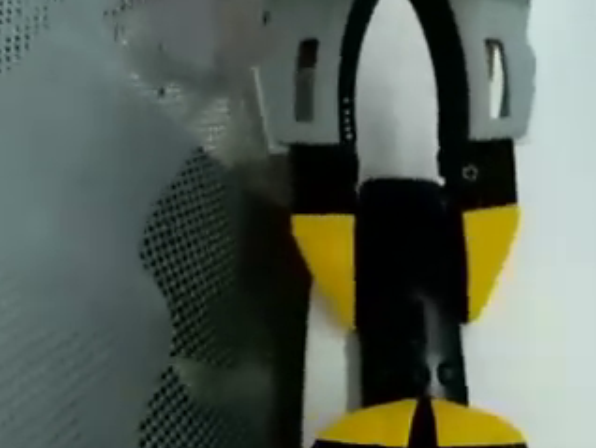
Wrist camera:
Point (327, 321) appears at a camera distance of 156 millimeters.
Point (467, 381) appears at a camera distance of 133 millimeters.
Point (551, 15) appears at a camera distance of 242 millimeters.
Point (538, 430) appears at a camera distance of 116 millimeters.
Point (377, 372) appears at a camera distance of 134 millimeters.
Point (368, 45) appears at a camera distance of 240 millimeters.
